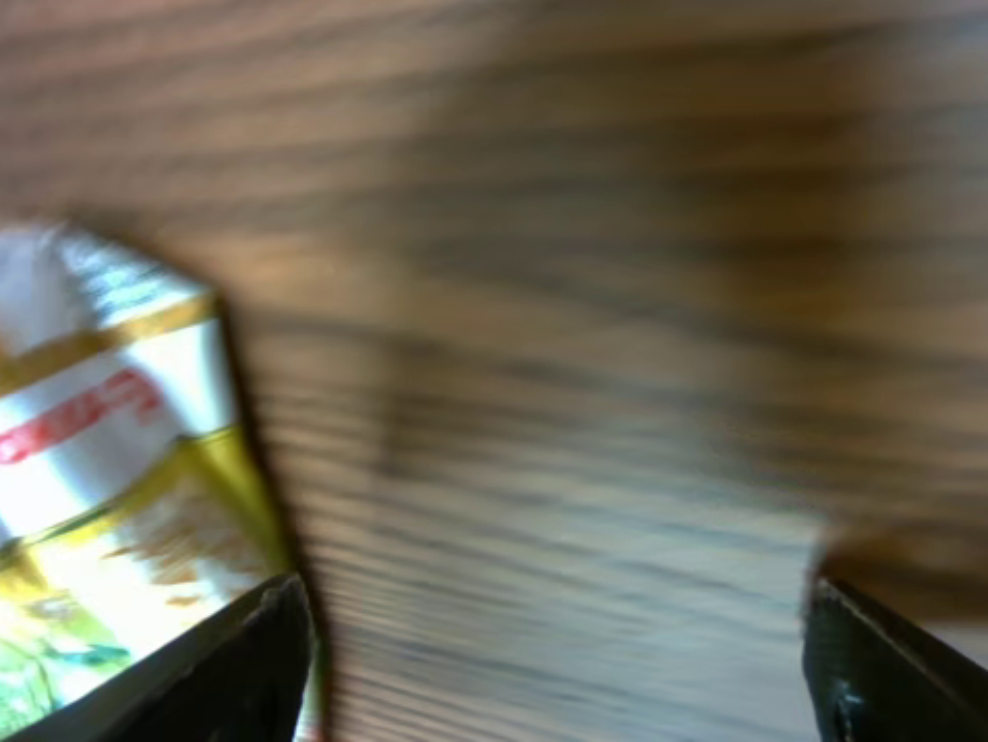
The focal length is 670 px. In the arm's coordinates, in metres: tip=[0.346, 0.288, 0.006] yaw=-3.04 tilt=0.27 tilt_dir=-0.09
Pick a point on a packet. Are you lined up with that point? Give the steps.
Packet: at (90, 527)
Spot straight below the gripper: (575, 558)
Error right in the image ≈ -0.077 m
Error up in the image ≈ 0.003 m
Image right, in the arm's axes = (cos(yaw), sin(yaw)) = (cos(-3.04), sin(-3.04)) = (-0.995, -0.101)
Image up, in the arm's axes = (-sin(yaw), cos(yaw)) = (0.101, -0.995)
Move = error right · image right + error up · image up = -0.077 · (-0.995, -0.101) + 0.003 · (0.101, -0.995) = (0.077, 0.005) m
Goal = tip + move = (0.346, 0.288) + (0.077, 0.005) = (0.423, 0.293) m
Distance to move = √(0.077² + 0.005²) = 0.077 m
Lined up (within 0.02 m)? 0.077 ≥ 0.02, so no
